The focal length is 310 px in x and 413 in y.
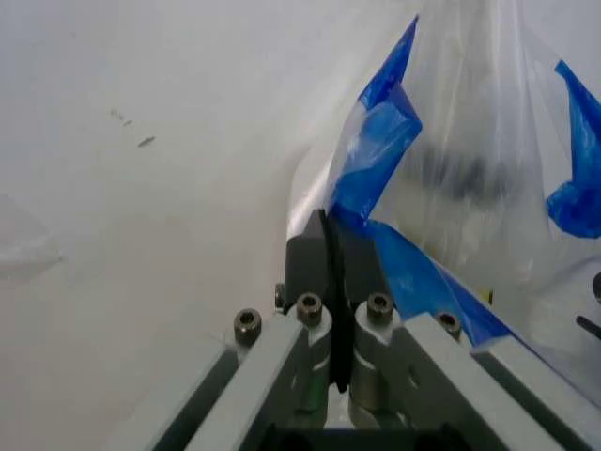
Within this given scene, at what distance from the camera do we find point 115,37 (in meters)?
0.197

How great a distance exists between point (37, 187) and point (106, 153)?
50 mm

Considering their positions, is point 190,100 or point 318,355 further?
point 190,100

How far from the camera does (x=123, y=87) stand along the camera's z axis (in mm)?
208

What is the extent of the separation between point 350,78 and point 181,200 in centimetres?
15.8

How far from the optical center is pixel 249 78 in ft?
0.755

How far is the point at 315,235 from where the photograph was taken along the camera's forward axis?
125 mm

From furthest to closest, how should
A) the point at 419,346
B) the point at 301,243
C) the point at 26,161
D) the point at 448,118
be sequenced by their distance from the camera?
1. the point at 448,118
2. the point at 26,161
3. the point at 301,243
4. the point at 419,346

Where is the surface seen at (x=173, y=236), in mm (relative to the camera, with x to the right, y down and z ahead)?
(-105, 6, 256)

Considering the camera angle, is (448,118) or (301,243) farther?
(448,118)

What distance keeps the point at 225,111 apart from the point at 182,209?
7.0 cm

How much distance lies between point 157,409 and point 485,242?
31.2 centimetres

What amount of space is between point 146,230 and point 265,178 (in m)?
0.102

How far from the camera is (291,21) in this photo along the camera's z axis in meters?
0.225

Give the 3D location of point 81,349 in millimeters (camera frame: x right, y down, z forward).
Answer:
(-191, 80, 266)

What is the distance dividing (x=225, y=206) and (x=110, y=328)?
13.2 cm

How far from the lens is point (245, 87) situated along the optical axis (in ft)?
0.760

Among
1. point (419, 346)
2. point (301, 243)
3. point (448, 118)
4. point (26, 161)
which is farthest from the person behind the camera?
point (448, 118)

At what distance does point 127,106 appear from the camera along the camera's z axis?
21.3 centimetres

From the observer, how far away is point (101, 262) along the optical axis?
246 millimetres

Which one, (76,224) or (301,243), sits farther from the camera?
(76,224)

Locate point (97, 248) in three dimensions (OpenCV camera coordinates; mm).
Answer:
(-160, 13, 241)

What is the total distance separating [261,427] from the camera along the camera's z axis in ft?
0.210
